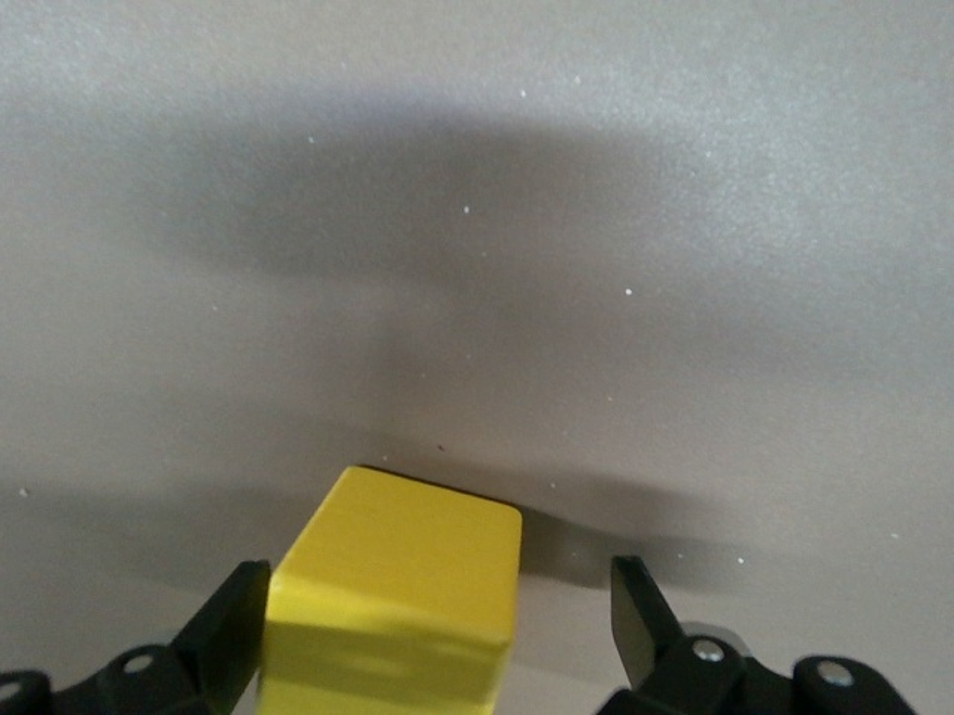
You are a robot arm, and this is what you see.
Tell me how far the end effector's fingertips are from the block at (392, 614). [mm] The gap is 47 millimeters.
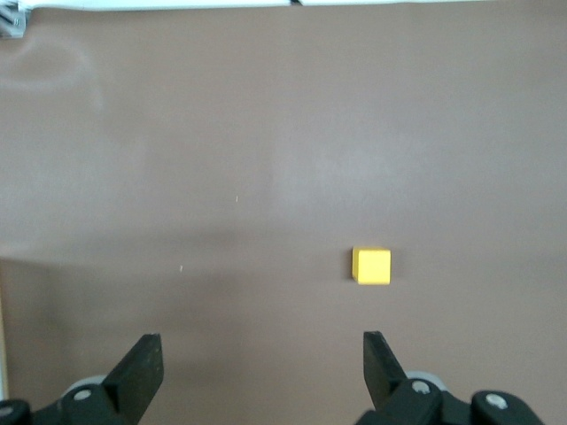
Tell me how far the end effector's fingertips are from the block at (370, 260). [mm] The gap is 398 millimeters.
